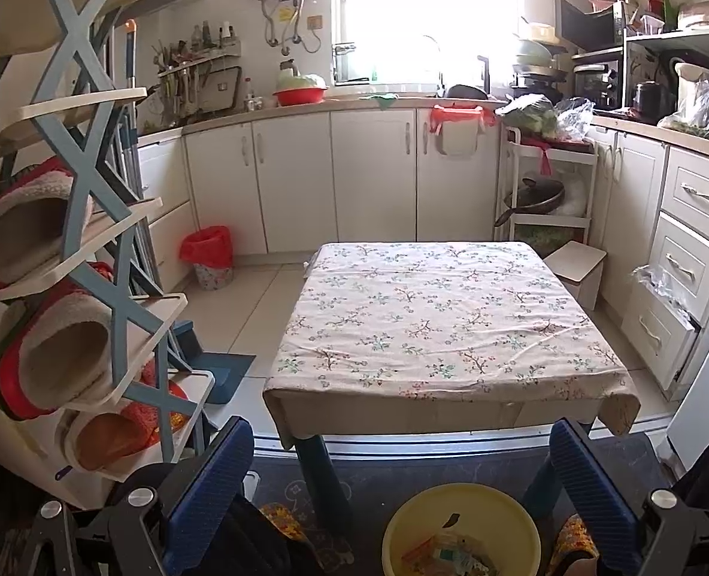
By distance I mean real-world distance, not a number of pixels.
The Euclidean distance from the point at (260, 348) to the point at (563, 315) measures 3 ft.
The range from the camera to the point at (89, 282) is 1 ft.
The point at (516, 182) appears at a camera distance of 4 ft.
